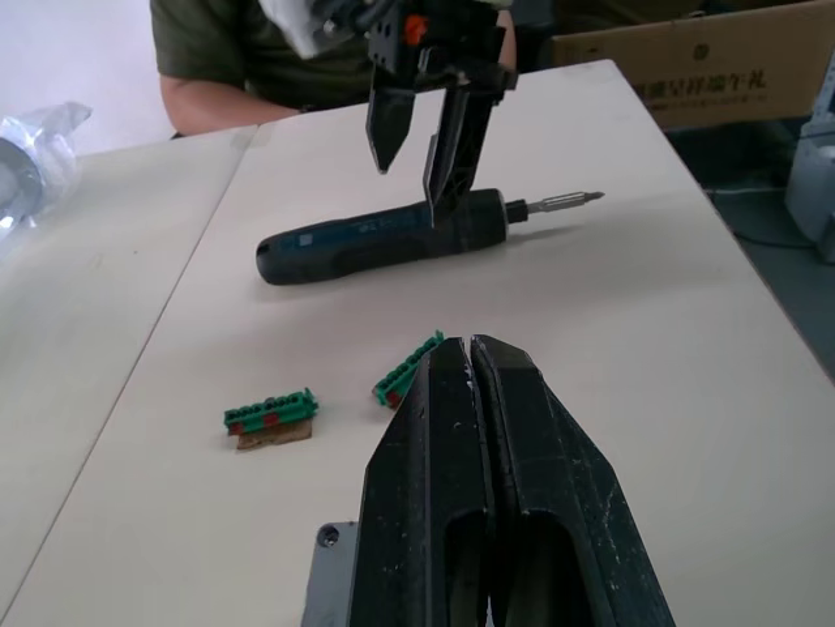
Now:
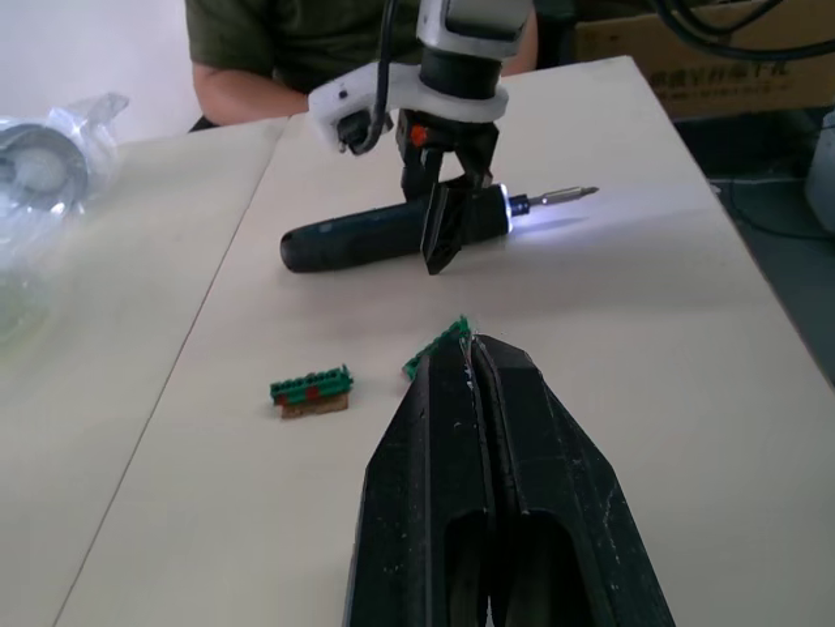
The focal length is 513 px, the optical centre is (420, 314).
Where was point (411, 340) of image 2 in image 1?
[386, 357]
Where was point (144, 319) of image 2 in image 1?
[92, 340]
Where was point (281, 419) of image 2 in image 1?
[236, 451]
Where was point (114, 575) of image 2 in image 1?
out of view
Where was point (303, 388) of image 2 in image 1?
[261, 415]
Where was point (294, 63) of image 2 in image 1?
[266, 74]
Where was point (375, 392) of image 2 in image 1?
[342, 418]
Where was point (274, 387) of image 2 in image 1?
[229, 414]
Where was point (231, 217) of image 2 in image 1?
[194, 229]
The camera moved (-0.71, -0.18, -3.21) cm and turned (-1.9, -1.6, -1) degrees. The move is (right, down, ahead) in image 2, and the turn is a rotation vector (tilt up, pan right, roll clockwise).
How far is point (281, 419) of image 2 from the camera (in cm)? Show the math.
Same point in image 1: (236, 451)
Lens distortion: small
Corrected for the turn = (236, 451) rotated by (1.9, 1.6, 1) degrees = (251, 429)
Disparity in x = 251 - 281 = -30 px
Pixels from centre = 251 - 420 = -169 px
Depth = (focal length * move right - pixels from centre * move ahead) / disparity = (513 * (-0.71) - (-169) * (-3.21)) / (-30) = (-364.23 - 542.49) / (-30) = -906.72 / (-30) = 30.2 cm
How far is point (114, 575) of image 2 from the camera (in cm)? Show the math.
Same point in image 1: out of view, so can't triangulate
Depth by eye ≈ 26.2 cm
